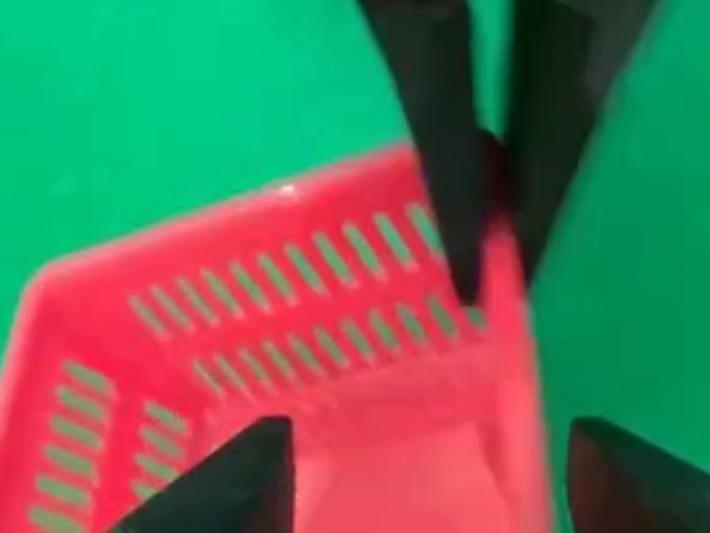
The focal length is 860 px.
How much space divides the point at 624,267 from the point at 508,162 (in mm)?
123

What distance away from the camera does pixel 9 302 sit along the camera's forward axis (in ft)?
0.986

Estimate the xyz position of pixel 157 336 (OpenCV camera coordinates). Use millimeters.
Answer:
(-46, 16, 198)

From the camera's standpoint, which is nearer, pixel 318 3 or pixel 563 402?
pixel 563 402

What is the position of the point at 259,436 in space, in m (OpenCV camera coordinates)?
(-0.011, 0.020, 0.099)

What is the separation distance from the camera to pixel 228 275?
187mm

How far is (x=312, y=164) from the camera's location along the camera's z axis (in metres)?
0.284

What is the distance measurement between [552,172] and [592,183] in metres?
0.133

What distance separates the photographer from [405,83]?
0.124 meters

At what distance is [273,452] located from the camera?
94 mm

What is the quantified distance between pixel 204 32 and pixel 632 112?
15.2 centimetres

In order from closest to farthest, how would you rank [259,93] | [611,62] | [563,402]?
[611,62]
[563,402]
[259,93]

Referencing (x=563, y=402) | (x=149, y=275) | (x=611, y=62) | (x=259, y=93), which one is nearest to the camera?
(x=611, y=62)

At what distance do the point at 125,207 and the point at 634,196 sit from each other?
0.554 ft

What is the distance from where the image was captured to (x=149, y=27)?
319 millimetres

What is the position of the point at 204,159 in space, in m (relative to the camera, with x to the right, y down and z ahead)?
(-0.052, -0.036, 0.296)

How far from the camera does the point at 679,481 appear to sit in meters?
0.083

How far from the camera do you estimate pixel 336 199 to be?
0.568 feet

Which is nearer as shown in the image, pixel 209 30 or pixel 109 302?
pixel 109 302

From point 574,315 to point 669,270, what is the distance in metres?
0.029

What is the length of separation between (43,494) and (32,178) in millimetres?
173

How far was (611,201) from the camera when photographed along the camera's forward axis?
254mm

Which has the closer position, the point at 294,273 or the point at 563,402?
the point at 294,273
